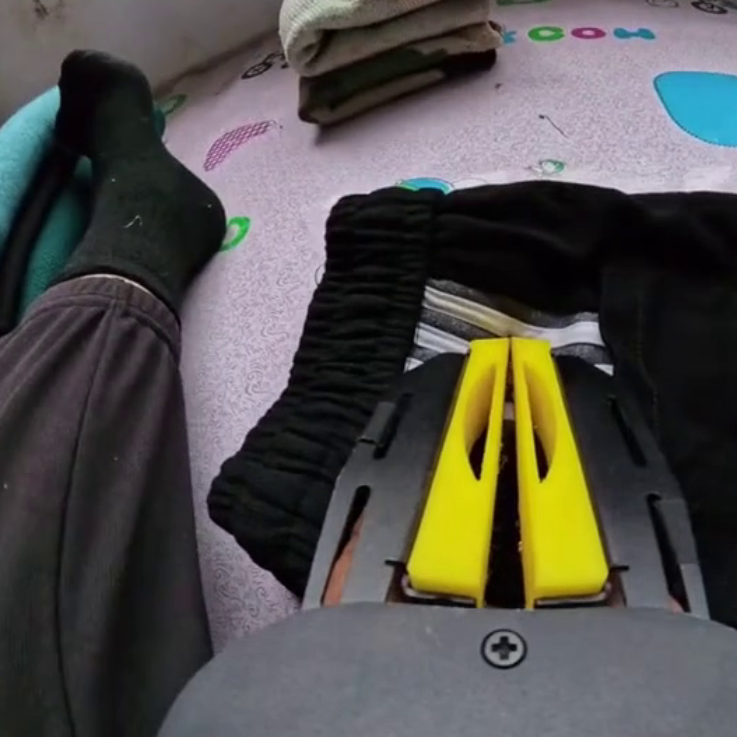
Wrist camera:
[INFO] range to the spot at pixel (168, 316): 29.4 cm
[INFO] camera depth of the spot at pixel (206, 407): 32.3 cm
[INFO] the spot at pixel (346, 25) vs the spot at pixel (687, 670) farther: The spot at pixel (346, 25)
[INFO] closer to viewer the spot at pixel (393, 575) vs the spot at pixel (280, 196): The spot at pixel (393, 575)
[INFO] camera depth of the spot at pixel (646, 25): 33.9 cm
